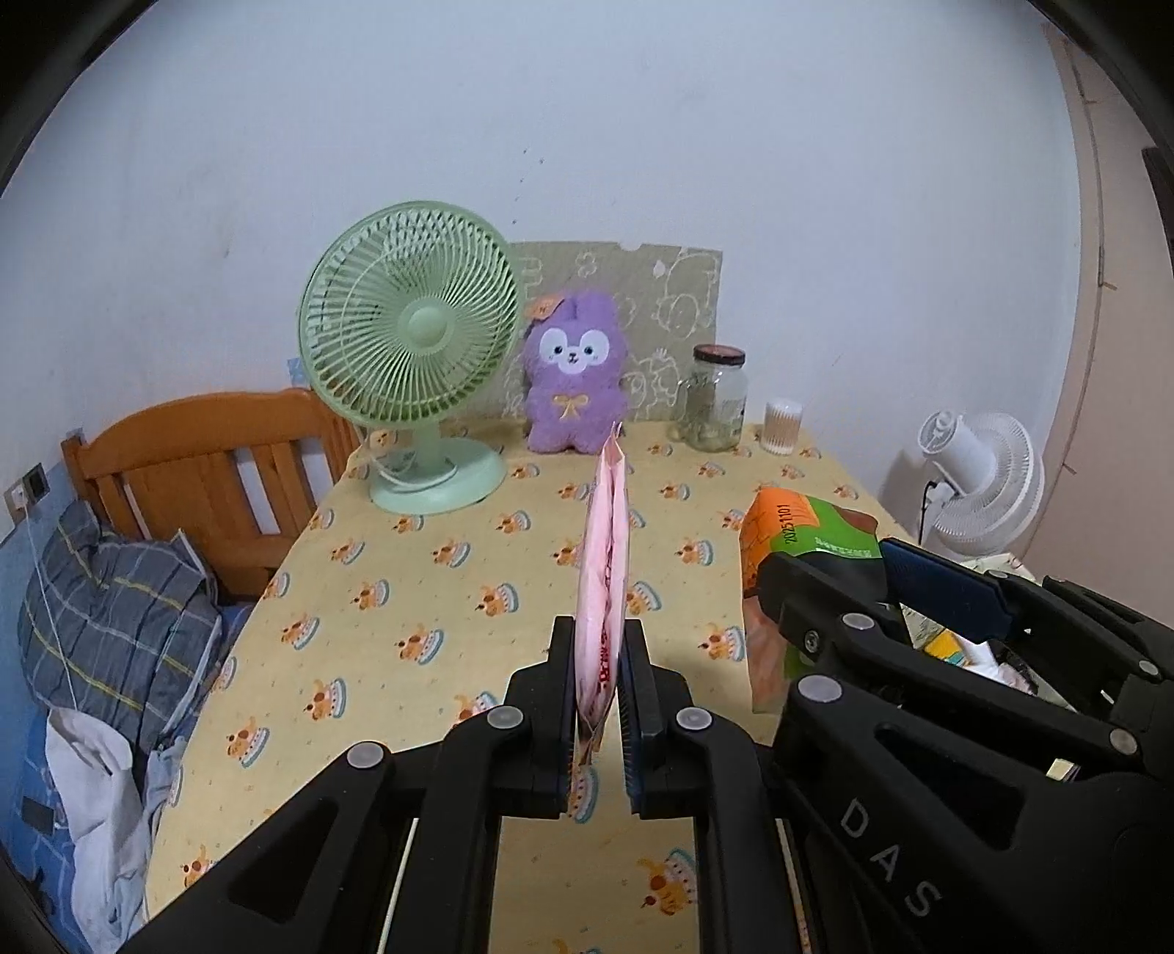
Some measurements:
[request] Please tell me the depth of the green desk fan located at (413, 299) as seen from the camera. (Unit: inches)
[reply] 12.9 in
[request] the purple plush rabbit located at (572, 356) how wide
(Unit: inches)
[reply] 4.9 in
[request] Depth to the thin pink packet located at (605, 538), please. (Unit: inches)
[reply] 4.2 in
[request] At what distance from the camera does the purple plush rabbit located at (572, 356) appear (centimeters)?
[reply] 55.7 cm
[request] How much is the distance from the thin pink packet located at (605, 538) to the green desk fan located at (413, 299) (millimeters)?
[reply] 327 mm
